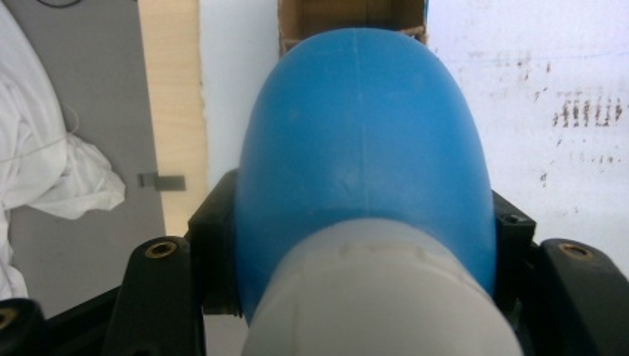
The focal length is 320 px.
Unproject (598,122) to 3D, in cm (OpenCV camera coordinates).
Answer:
(32.5, -6.4, 36.6)

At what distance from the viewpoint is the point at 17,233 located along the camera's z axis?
1.23 m

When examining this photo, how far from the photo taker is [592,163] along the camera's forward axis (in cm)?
37.6

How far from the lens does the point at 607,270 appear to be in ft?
0.21

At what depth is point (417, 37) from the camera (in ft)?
0.72

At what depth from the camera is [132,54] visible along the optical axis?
1064 millimetres

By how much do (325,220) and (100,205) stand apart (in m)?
1.36

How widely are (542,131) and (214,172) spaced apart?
40.6 centimetres

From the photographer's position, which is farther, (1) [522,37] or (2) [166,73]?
(2) [166,73]

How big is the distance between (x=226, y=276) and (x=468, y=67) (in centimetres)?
38.0

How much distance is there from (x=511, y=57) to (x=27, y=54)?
1413mm

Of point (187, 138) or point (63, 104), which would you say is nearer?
point (187, 138)

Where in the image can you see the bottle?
(362, 149)

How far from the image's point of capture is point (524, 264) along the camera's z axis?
0.252ft

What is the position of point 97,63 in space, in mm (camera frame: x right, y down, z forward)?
(-735, -389, 1077)

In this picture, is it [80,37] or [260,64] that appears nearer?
[260,64]

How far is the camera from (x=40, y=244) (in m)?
1.23

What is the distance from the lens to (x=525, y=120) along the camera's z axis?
0.37 meters
